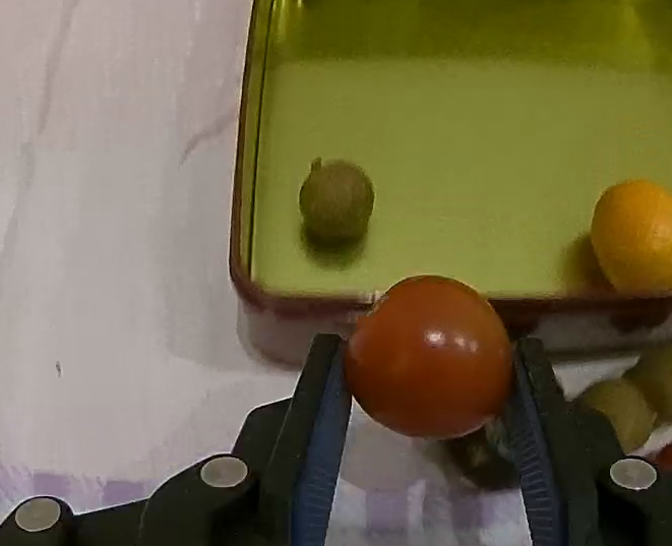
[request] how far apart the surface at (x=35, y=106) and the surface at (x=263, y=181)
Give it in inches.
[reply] 4.3in
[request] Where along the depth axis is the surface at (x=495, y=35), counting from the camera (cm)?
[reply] 25.6cm
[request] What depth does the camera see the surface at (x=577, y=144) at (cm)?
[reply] 23.3cm
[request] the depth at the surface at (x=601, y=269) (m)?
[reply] 0.211m
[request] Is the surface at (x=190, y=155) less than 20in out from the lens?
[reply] yes
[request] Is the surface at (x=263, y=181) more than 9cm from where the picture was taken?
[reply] yes
